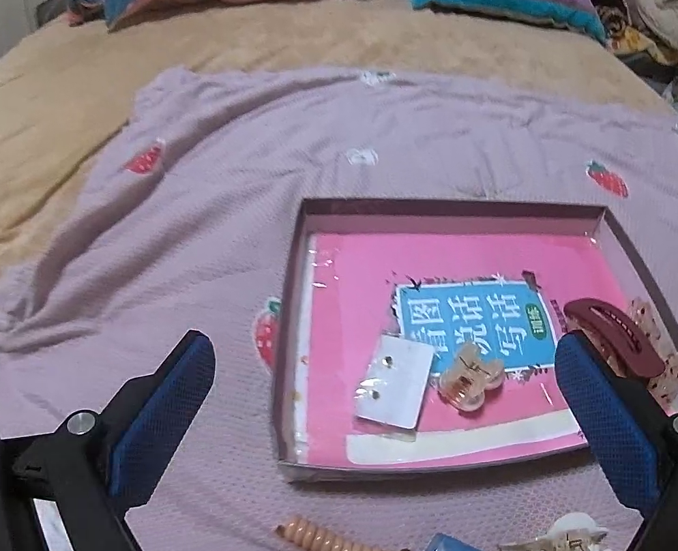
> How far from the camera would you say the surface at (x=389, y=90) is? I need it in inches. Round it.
22in
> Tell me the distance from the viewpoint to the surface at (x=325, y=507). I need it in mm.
227mm
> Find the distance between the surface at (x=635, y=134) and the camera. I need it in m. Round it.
0.53m
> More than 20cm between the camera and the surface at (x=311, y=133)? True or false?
True
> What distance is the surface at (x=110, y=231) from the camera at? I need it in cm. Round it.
36cm
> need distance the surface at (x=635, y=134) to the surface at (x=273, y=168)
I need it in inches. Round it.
22in
